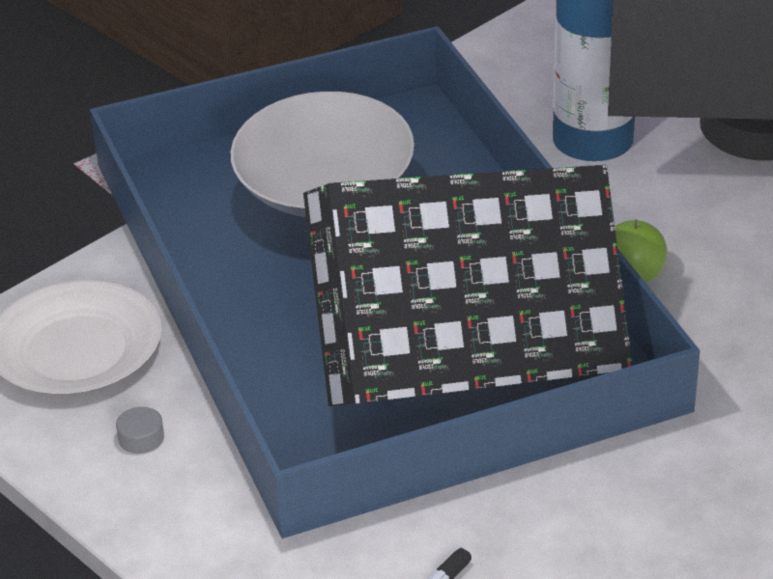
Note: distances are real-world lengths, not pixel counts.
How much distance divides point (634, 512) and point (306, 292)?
424 mm

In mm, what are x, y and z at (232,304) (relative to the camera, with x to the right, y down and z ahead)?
(-152, 15, 1925)

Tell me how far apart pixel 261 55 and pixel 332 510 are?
5.832 feet

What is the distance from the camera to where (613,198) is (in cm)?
204.8

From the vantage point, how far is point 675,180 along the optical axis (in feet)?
6.784

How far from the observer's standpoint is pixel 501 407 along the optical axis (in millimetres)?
1692

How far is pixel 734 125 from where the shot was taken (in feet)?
6.831

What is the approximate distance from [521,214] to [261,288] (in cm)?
32.2

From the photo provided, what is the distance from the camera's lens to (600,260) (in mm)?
1776

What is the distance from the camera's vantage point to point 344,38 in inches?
137.31

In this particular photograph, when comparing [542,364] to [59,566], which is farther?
[59,566]

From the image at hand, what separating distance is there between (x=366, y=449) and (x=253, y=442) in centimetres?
10.3

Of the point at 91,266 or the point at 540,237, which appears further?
the point at 91,266

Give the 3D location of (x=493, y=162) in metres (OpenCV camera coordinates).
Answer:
(0.114, -0.136, 2.097)

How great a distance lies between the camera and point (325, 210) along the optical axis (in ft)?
5.503

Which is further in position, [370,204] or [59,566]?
[59,566]

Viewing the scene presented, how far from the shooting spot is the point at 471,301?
1714 millimetres
